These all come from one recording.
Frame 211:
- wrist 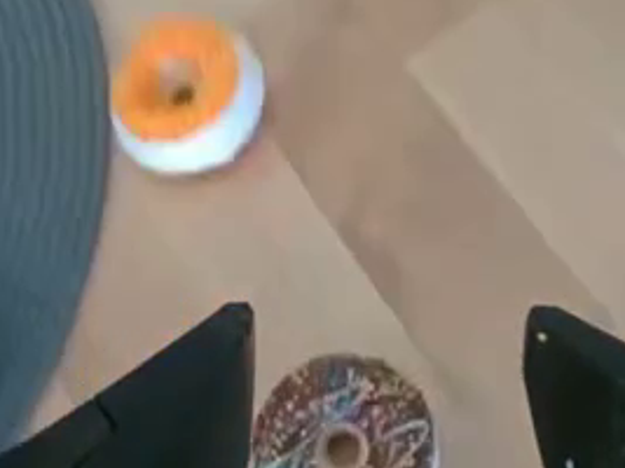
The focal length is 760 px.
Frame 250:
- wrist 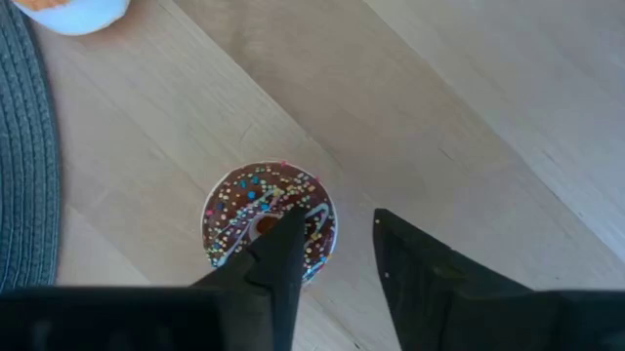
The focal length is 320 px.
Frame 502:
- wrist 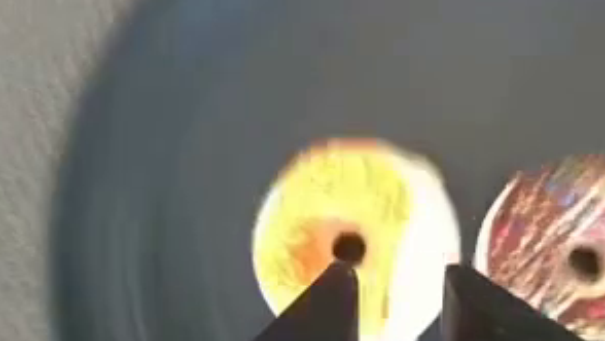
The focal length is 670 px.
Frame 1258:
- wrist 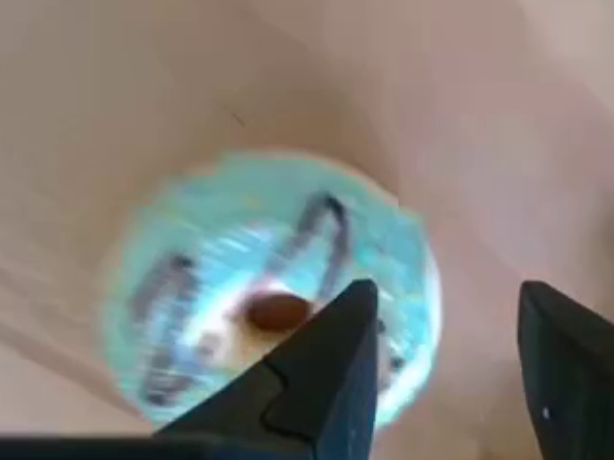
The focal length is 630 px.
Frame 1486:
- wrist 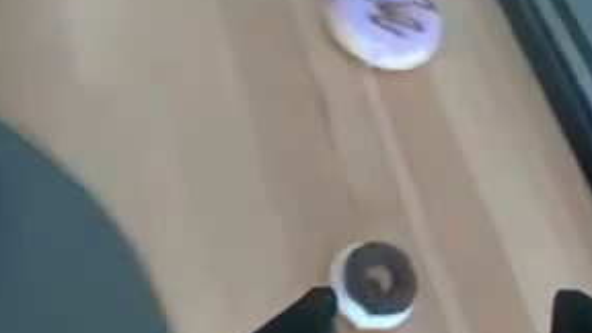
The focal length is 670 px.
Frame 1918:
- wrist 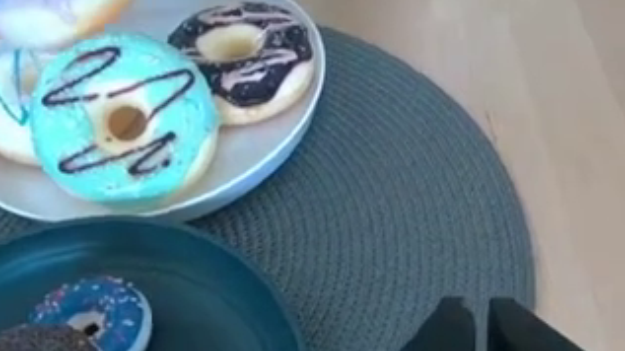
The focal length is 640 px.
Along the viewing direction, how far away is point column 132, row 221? roughly 295 mm
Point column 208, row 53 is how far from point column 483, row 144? roughly 154 mm
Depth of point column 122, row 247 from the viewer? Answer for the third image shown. roughly 175 mm
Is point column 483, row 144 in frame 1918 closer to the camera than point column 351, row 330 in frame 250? no
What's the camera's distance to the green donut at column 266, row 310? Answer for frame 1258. roughly 159 mm
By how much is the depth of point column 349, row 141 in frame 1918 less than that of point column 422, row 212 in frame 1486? 61 mm
